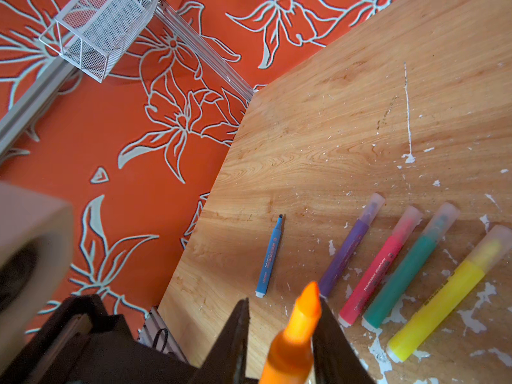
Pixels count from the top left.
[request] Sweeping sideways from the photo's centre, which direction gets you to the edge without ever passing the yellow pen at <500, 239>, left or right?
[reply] left
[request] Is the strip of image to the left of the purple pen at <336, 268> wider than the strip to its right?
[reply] yes
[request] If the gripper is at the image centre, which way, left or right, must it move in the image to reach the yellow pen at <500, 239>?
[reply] right
